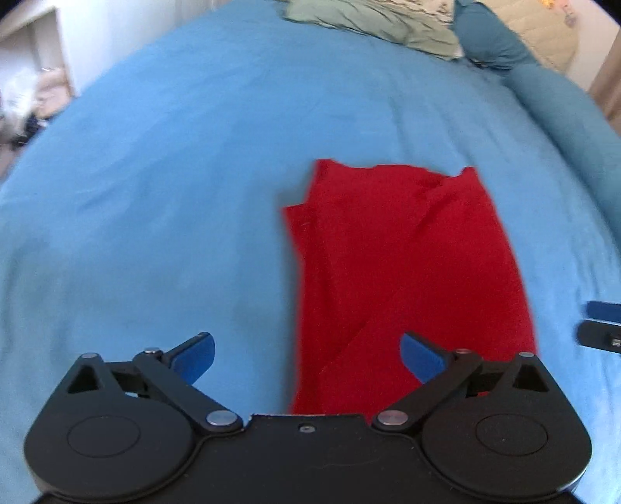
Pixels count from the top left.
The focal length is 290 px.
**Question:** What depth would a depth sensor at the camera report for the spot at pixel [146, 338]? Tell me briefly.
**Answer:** 18.1 cm or so.

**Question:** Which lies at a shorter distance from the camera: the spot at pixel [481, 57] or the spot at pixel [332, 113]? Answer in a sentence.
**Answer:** The spot at pixel [332, 113] is closer.

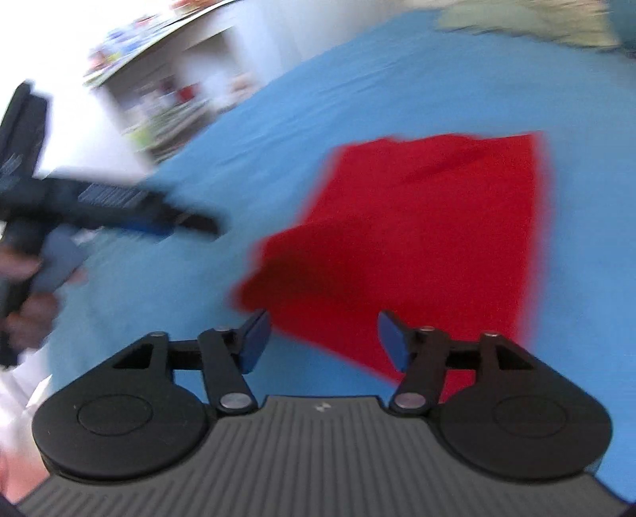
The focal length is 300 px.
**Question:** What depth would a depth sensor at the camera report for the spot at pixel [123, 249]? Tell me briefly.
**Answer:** 43.5 cm or so.

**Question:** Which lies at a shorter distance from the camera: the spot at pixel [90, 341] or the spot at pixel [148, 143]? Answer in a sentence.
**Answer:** The spot at pixel [90, 341] is closer.

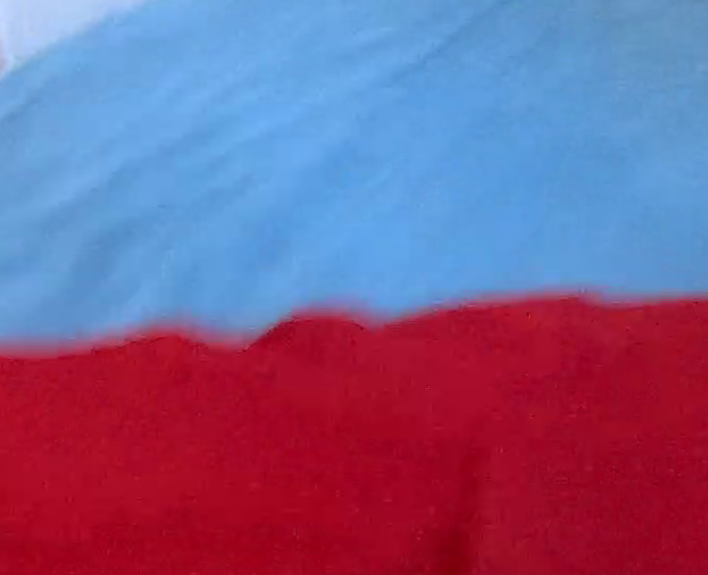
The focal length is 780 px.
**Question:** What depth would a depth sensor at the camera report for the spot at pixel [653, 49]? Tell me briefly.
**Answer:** 60.8 cm or so.

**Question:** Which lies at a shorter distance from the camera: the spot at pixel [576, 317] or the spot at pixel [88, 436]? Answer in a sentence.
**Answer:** The spot at pixel [88, 436] is closer.

